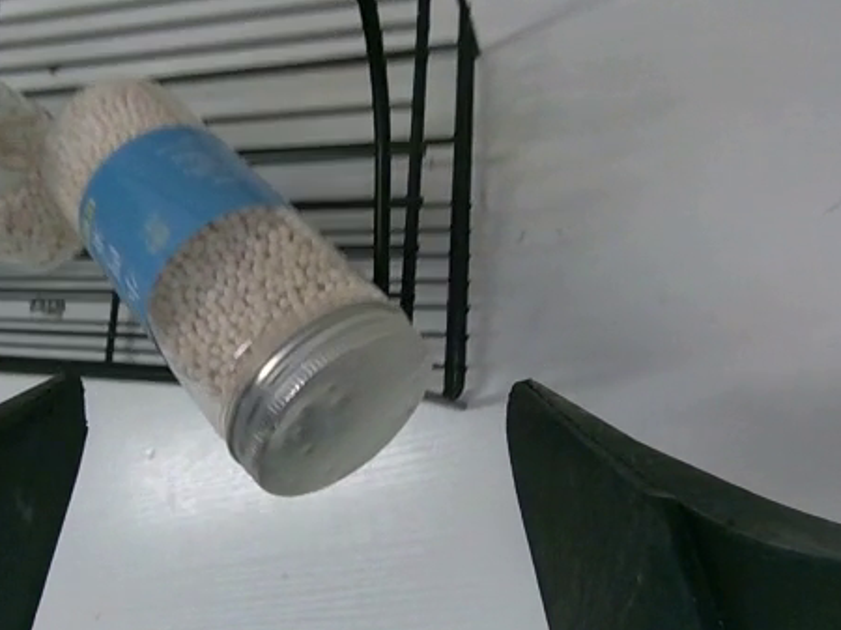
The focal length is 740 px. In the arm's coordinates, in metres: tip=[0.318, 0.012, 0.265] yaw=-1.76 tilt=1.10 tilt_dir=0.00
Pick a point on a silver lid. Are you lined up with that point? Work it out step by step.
Silver lid: at (339, 389)
Where the gripper would land, going straight down: (347, 405)
Gap right in the picture ≈ -0.001 m
Gap up in the picture ≈ 0.004 m
Picture right, in the arm's axes = (cos(yaw), sin(yaw)) = (cos(-1.76), sin(-1.76)) = (-0.188, -0.982)
Picture up, in the arm's axes = (-sin(yaw), cos(yaw)) = (0.982, -0.188)
Move = gap right * picture right + gap up * picture up = -0.001 * (-0.188, -0.982) + 0.004 * (0.982, -0.188) = (0.004, 0.000) m
Target = tip + move = (0.318, 0.012) + (0.004, 0.000) = (0.322, 0.012) m
Length of the move = sqrt(0.004^2 + 0.000^2) = 0.004 m
Lined up (within 0.02 m)? 0.004 < 0.02, so yes
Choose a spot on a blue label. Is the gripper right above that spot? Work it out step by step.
Blue label: at (174, 180)
Where the gripper would land, going straight down: (347, 405)
Gap right in the picture ≈ -0.052 m
Gap up in the picture ≈ 0.066 m
Picture right, in the arm's axes = (cos(yaw), sin(yaw)) = (cos(-1.76), sin(-1.76)) = (-0.188, -0.982)
Picture up, in the arm's axes = (-sin(yaw), cos(yaw)) = (0.982, -0.188)
Move = gap right * picture right + gap up * picture up = -0.052 * (-0.188, -0.982) + 0.066 * (0.982, -0.188) = (0.075, 0.039) m
Target = tip + move = (0.318, 0.012) + (0.075, 0.039) = (0.393, 0.051) m
Length of the move = sqrt(0.075^2 + 0.039^2) = 0.085 m
Lined up (within 0.02 m)? 0.085 >= 0.02, so no
